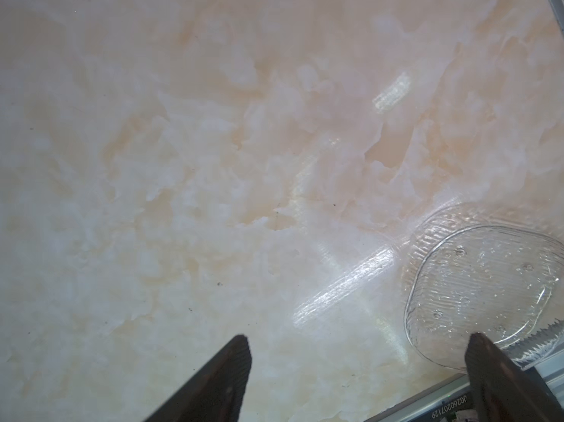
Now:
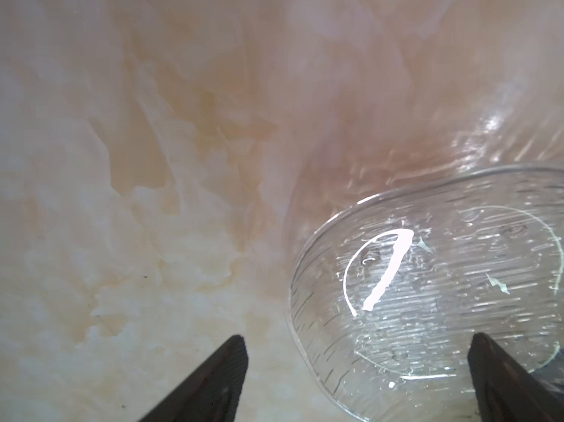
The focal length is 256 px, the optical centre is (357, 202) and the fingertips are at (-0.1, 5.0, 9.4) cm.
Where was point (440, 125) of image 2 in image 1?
[522, 209]
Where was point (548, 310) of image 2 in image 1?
[522, 316]
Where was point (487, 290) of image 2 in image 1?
[502, 293]
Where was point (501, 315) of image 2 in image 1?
[500, 311]
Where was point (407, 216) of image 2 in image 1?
[487, 239]
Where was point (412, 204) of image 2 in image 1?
[493, 234]
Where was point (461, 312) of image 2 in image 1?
[484, 301]
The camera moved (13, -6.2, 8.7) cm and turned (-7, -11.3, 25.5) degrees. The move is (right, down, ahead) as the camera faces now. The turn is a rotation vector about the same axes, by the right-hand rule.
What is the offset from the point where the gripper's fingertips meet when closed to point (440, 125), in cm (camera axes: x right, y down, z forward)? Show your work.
Same point in image 1: (522, 209)
Lens distortion: small
Corrected for the turn = (522, 209) rotated by (7, 11.3, -25.5) degrees = (585, 79)
Parallax in x = 585 − 440 = 145 px
Pixels from centre = 585 − 357 = 228 px
Depth = (focal length × move right − pixels from centre × move ahead) ÷ parallax = (256 × 13 − 228 × 8.7) ÷ 145 = (3328 − 1983.6) ÷ 145 = 1344.4 ÷ 145 = 9.3 cm
Right of the camera ≈ 3.0 cm
Down from the camera ≈ -2.6 cm
Offset = (right, down, depth) − fingertips = (3.0, -2.6, 9.3) − (-0.1, 5.0, 9.4) = (3.1, -7.6, -0.1) cm
Between the fingers? no
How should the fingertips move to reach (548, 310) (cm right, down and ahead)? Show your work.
Same point in image 1: (522, 316)
Lens distortion: small
Corrected for the turn = (522, 316) rotated by (7, 11.3, -25.5) degrees = (631, 194)
Parallax in y = 194 − 310 = -116 px
Pixels from centre = 194 − 202 = -8 px
Depth = (focal length × move down − pixels from centre × move ahead) ÷ parallax = (256 × (-6.2) − (-8) × 8.7) ÷ (-116) = (-1587.2 − (-69.6)) ÷ (-116) = -1517.6 ÷ (-116) = 13.1 cm
Right of the camera ≈ 9.8 cm
Down from the camera ≈ 5.2 cm
Offset = (right, down, depth) − fingertips = (9.8, 5.2, 13.1) − (-0.1, 5.0, 9.4) = (9.9, 0.2, 3.7) cm
Between the fingers? no
